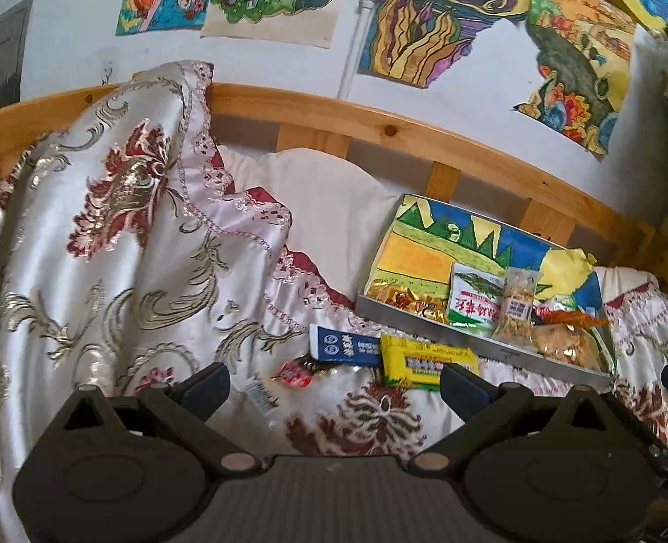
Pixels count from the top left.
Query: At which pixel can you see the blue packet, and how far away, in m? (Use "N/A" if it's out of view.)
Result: [344, 345], 0.30 meters
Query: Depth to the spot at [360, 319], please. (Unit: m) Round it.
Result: ~0.36 meters.
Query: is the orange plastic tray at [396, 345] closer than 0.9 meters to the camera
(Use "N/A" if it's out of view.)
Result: N/A
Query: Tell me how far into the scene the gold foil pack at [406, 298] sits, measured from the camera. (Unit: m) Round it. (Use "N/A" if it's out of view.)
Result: ~0.39 meters.
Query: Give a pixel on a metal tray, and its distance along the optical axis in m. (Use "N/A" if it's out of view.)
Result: [502, 353], 0.32 meters
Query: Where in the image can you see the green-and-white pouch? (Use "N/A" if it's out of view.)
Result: [475, 300]
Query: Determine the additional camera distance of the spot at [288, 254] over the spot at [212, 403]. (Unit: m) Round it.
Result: ~0.26 meters.
